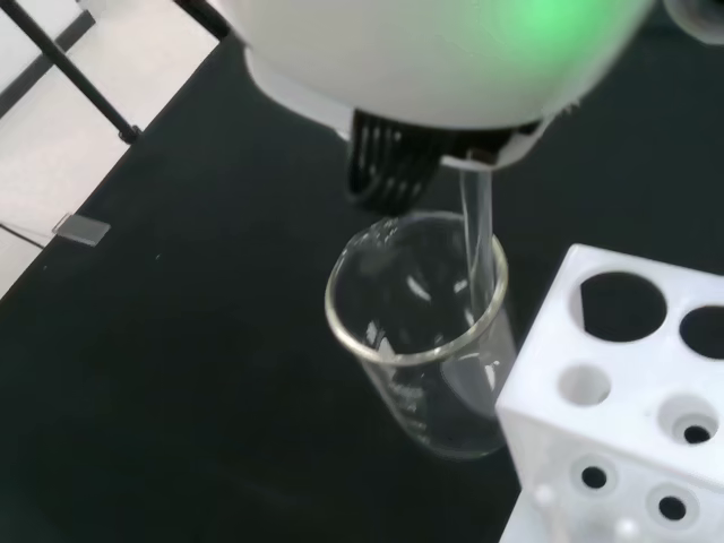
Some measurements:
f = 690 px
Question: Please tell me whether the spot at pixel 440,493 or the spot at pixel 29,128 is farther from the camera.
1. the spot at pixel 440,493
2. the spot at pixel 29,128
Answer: 2

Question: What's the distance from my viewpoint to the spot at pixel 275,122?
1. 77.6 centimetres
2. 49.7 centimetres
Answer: 2

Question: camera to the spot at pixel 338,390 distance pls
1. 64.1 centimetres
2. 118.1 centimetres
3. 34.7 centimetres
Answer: 3

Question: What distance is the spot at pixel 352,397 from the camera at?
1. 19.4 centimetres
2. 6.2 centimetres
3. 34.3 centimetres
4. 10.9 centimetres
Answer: 3

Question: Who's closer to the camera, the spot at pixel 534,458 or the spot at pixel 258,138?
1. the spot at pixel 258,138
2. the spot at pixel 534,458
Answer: 2

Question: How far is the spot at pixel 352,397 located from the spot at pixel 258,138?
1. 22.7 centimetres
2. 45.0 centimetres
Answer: 1

